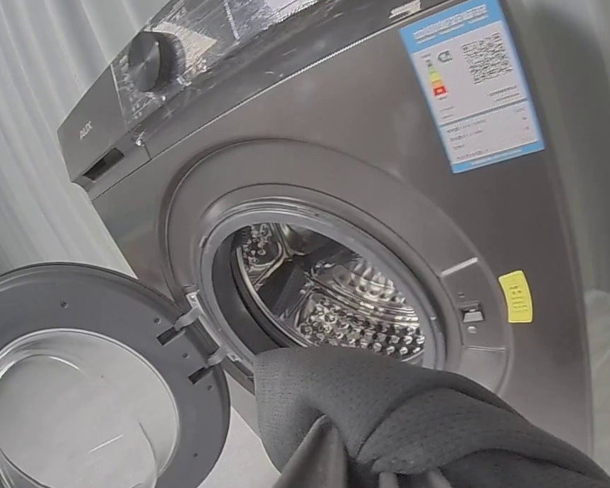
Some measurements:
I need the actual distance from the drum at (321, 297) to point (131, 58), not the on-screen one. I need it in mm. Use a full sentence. Point (131, 58) lies at a distance from the drum at (321, 297) of about 588 mm.
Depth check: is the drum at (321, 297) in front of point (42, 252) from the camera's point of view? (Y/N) Y.
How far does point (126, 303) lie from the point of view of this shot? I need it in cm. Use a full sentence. From where the picture was taken, point (126, 303) is about 49.2 cm away.
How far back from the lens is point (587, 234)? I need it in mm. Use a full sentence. The z-distance from the camera to point (587, 234) is 745 mm.
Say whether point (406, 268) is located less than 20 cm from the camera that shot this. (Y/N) N.
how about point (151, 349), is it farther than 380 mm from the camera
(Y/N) Y.
